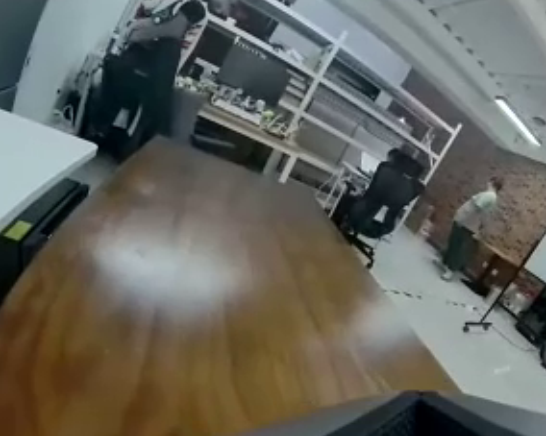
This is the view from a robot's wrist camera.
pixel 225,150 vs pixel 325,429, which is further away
pixel 225,150
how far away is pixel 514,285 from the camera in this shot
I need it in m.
2.99
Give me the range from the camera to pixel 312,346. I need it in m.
0.38
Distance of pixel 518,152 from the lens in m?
3.63
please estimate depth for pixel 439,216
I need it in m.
4.86
